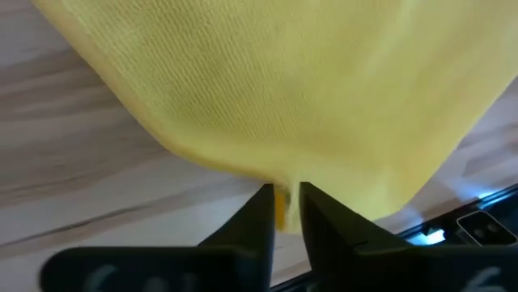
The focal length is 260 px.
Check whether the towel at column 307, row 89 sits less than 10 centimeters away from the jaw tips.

yes

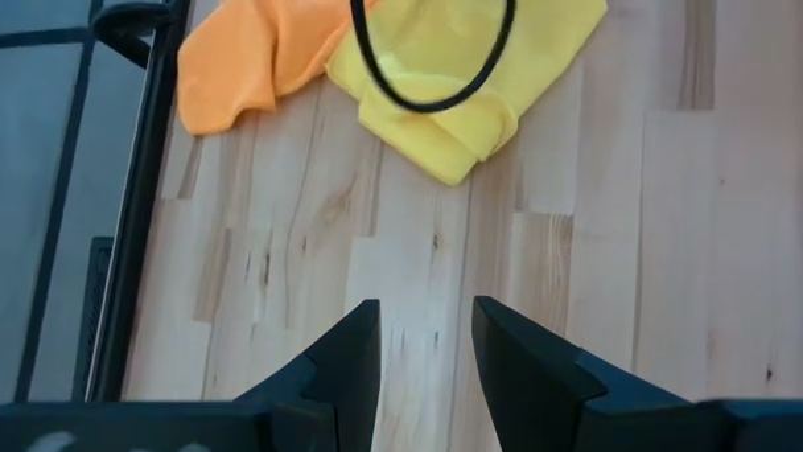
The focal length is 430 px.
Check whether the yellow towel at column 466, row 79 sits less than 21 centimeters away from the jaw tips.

no

